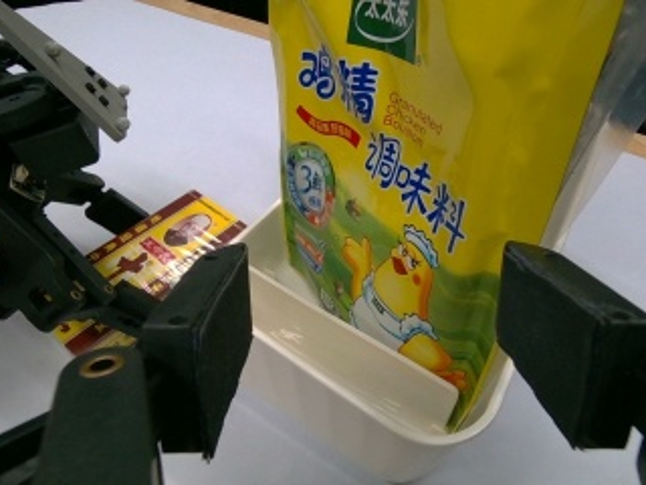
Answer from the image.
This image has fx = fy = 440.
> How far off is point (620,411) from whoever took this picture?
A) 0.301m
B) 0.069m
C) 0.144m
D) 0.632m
B
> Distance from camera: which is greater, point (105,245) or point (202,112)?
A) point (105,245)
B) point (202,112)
B
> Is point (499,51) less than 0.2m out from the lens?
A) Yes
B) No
A
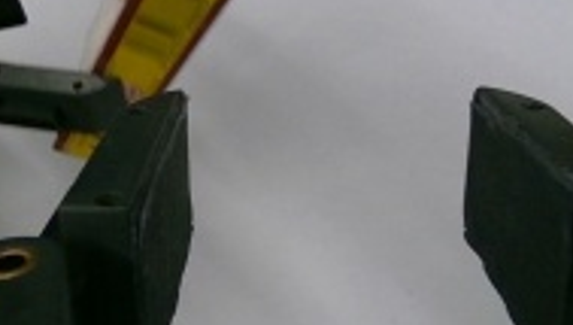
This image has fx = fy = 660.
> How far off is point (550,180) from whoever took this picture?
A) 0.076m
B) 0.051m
A
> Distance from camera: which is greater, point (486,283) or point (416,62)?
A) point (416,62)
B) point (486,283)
A
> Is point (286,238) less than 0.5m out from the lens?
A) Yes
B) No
A
